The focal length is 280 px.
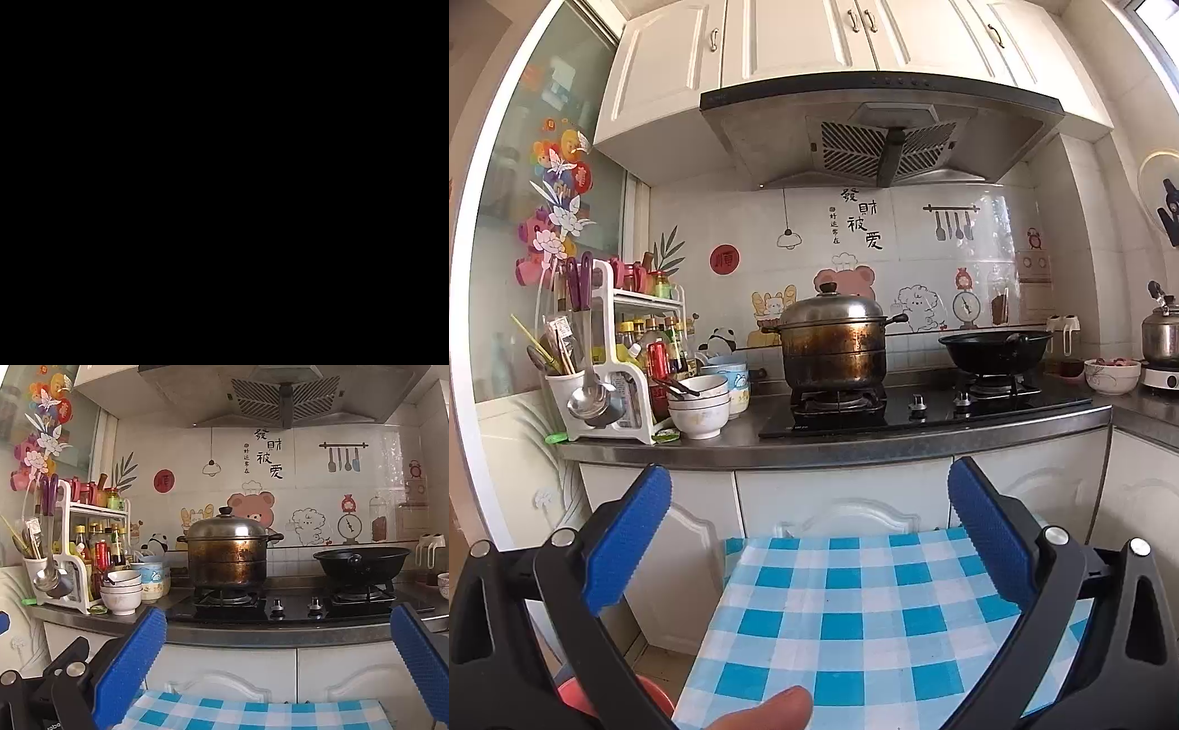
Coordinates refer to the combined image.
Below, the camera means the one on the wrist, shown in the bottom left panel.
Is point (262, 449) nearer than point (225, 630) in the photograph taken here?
No

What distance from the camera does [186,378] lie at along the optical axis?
792 millimetres

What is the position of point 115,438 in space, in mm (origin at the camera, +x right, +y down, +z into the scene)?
(-575, -530, 1289)

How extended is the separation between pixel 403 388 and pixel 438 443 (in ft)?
0.998

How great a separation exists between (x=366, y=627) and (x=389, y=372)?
74.9 cm

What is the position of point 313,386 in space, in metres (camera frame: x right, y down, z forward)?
(0.269, -0.525, 0.781)

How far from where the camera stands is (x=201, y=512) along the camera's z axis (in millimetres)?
1199

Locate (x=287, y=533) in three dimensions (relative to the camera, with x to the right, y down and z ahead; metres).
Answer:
(0.254, -0.054, 1.122)

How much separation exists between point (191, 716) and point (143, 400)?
1188mm

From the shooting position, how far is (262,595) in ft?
2.966

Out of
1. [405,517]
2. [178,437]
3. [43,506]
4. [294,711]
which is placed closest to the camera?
[294,711]

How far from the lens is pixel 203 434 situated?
3.896ft

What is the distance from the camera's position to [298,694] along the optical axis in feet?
2.031

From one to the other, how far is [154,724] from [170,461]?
1039 millimetres

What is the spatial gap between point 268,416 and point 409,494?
2.235ft

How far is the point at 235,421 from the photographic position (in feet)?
3.727

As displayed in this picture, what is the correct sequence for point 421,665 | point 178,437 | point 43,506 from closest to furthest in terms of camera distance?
1. point 421,665
2. point 43,506
3. point 178,437

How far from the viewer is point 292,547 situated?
1120mm

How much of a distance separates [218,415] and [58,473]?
2.360 ft

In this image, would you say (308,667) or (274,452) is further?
(274,452)

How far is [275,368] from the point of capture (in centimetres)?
69.4

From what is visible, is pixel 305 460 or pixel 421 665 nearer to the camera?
pixel 421 665

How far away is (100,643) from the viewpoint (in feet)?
2.416
